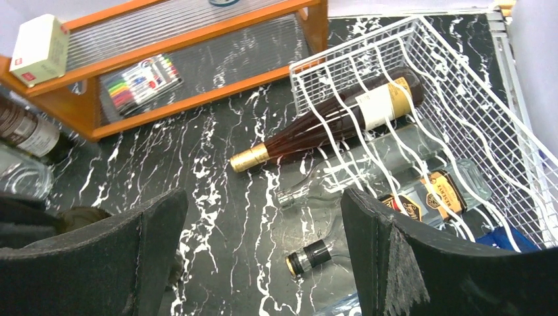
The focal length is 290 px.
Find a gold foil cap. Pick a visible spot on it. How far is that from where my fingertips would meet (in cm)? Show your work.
Where the fingertips would meet: pixel (264, 194), depth ≈ 14.9 cm
Gold foil cap: pixel (247, 159), depth ≈ 45.9 cm
Ahead = object depth - fingertip depth = 45.9 - 14.9 = 31.0 cm
Right of the fingertips ≈ -4.4 cm
Down from the fingertips ≈ -2.0 cm
Distance = √(ahead² + right² + down²) = √(31.0² + (-4.4)² + (-2.0)²) = 31.4 cm
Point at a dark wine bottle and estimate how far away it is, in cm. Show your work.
Position in the image: (31, 134)
Opposite edges: (20, 149), (38, 117)
Apparent size = √((38 - 20)² + (149 - 117)²) = 37 px
Physical size ≈ 6.3 cm
Depth = focal length · physical size / apparent size = 290 · 6.3 / 37 = 49.4 cm
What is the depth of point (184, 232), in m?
0.468
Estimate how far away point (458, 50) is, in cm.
54.6
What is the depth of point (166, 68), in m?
0.585
